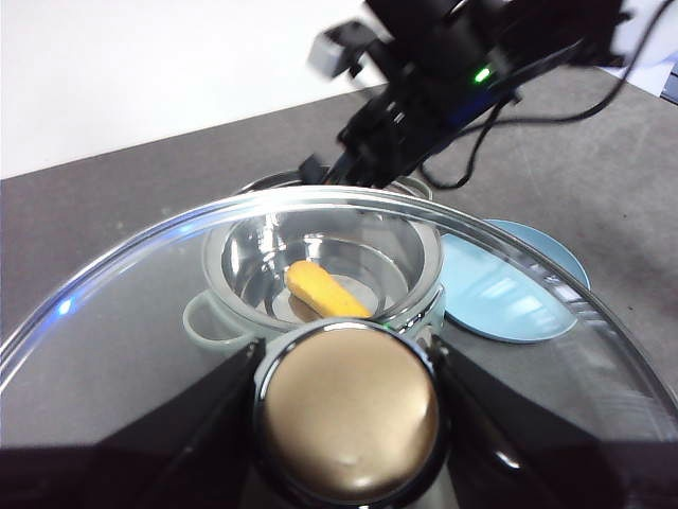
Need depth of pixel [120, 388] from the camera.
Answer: 492 mm
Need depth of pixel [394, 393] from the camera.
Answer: 100 mm
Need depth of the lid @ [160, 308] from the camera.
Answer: 554 mm
